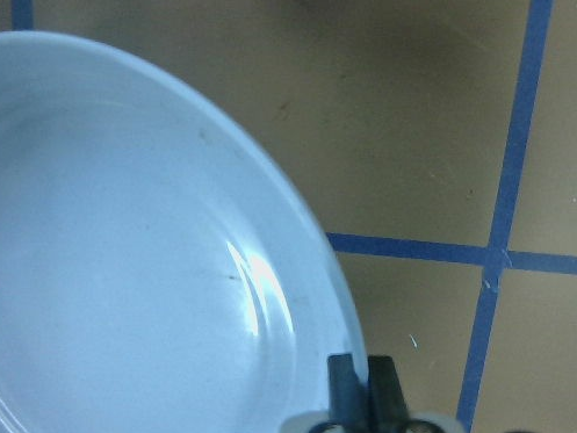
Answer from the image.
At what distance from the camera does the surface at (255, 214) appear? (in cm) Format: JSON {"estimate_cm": 16.8}
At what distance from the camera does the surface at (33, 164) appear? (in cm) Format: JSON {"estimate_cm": 17.7}
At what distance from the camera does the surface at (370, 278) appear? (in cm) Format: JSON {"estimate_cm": 28.1}
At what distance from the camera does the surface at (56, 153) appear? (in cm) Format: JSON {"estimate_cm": 17.5}
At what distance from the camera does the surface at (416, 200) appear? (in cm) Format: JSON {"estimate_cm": 26.8}
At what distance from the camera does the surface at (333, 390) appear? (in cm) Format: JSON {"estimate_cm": 13.8}
